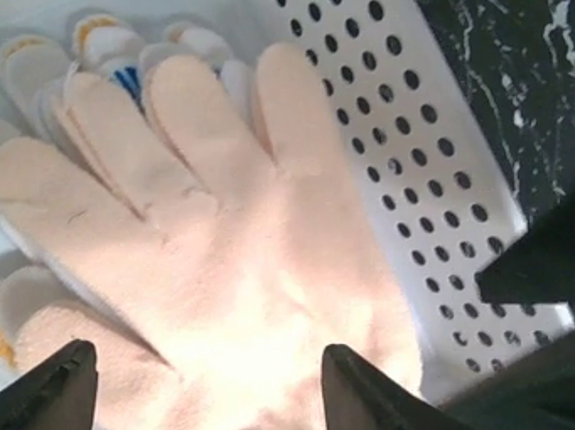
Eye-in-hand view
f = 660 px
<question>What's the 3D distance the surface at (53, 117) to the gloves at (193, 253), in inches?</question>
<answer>about 2.8 in</answer>
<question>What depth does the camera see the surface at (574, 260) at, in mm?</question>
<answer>about 214 mm</answer>
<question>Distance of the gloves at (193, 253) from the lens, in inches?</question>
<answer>about 9.1 in</answer>
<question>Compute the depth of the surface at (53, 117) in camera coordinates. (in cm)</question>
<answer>about 23.8 cm</answer>
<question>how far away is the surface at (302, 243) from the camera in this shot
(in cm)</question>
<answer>about 25.0 cm</answer>
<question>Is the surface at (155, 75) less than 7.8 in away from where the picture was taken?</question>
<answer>no</answer>
